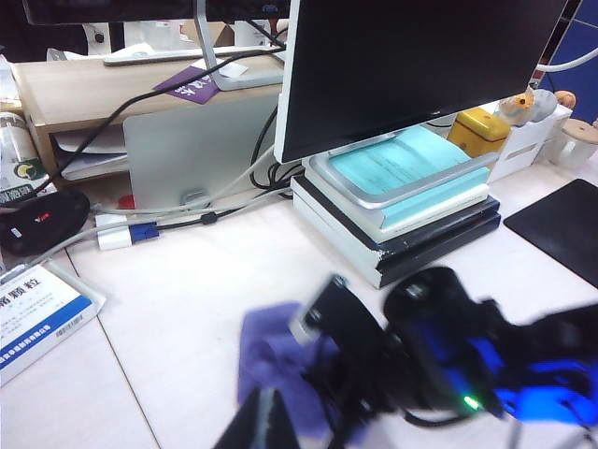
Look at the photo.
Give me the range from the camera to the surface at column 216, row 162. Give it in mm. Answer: 637 millimeters.
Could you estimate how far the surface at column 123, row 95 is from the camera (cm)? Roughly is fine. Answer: 62 centimeters.
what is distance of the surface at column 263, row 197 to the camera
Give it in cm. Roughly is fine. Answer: 69 centimeters.
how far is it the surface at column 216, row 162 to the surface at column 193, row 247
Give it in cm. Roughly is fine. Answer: 13 centimeters.
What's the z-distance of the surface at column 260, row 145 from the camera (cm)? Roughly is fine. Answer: 66 centimeters.
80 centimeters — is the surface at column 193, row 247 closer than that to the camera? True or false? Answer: True.
